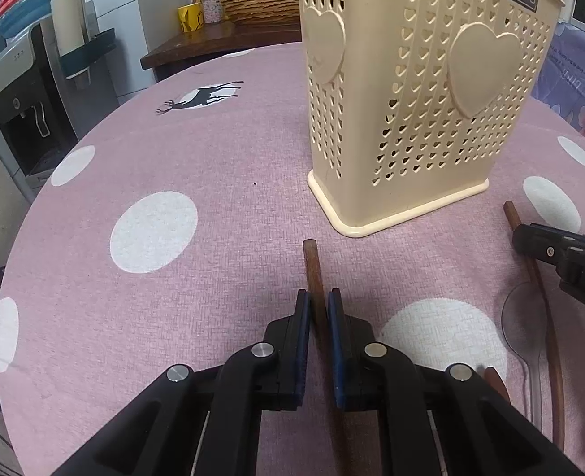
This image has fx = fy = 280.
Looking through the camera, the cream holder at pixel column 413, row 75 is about 7.9 centimeters away.
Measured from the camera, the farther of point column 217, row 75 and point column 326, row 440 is point column 217, row 75.
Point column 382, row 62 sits 7.4 centimeters from the camera.
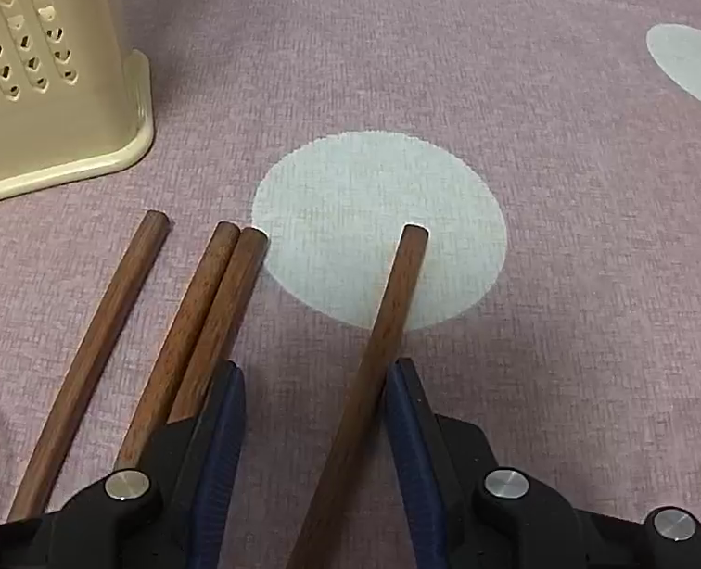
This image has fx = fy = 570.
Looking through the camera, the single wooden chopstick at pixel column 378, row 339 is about 13.6 centimeters away.
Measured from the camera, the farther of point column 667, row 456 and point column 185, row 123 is point column 185, row 123.
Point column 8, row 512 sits 10.9 centimeters from the camera.
